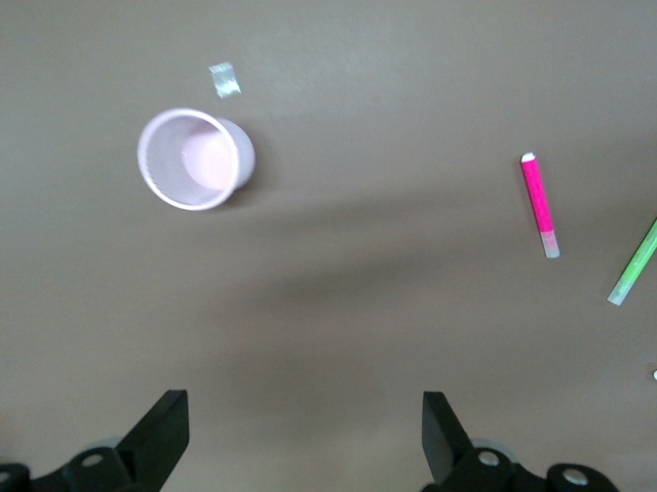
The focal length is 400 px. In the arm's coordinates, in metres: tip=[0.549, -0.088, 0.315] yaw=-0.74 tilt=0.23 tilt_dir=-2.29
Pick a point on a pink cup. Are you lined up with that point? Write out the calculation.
Pink cup: pixel (196, 159)
Spot straight below the gripper: (320, 218)
Gap right in the image ≈ -0.135 m
Gap up in the image ≈ 0.073 m
Image right, in the arm's axes = (cos(yaw), sin(yaw)) = (cos(-0.74), sin(-0.74)) = (0.738, -0.674)
Image up, in the arm's axes = (-sin(yaw), cos(yaw)) = (0.674, 0.738)
Move = gap right * image right + gap up * image up = -0.135 * (0.738, -0.674) + 0.073 * (0.674, 0.738) = (-0.050, 0.145) m
Goal = tip + move = (0.549, -0.088) + (-0.050, 0.145) = (0.499, 0.057) m
Length of the move = sqrt((-0.050)^2 + 0.145^2) = 0.153 m
Lined up (within 0.02 m)? 0.153 >= 0.02, so no
